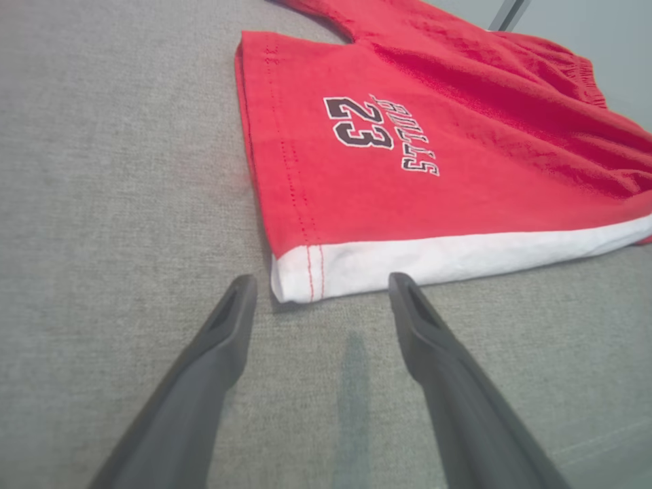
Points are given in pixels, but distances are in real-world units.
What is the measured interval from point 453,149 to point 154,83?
0.160 m

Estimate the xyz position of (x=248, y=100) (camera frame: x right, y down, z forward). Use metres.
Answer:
(-0.037, -0.070, 0.160)

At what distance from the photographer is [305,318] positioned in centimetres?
12.3

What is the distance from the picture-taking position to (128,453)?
5.4 cm

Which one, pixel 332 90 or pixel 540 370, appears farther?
pixel 332 90

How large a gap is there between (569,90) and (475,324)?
0.231 meters

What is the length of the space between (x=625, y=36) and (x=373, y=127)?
104.2cm

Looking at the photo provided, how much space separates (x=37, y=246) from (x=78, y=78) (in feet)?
0.280

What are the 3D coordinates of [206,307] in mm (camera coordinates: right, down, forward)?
(-40, 21, 113)

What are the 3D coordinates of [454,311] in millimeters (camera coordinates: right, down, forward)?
(55, 29, 146)

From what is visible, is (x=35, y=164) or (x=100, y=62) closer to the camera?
(x=35, y=164)

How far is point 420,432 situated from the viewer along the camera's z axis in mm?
120

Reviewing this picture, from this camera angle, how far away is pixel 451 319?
0.471 ft

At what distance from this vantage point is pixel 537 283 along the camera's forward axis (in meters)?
0.170

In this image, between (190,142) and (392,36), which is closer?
(190,142)

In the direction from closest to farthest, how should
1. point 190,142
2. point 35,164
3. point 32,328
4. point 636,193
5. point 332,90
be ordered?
1. point 32,328
2. point 35,164
3. point 190,142
4. point 332,90
5. point 636,193

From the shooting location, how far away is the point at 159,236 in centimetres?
11.9

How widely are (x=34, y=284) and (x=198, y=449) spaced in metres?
0.078

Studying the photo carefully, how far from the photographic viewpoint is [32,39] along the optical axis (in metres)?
0.149

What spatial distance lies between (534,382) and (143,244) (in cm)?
16.7

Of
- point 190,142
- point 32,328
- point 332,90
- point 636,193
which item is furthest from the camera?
point 636,193

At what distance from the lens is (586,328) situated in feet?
0.552

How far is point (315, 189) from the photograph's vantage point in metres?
0.140
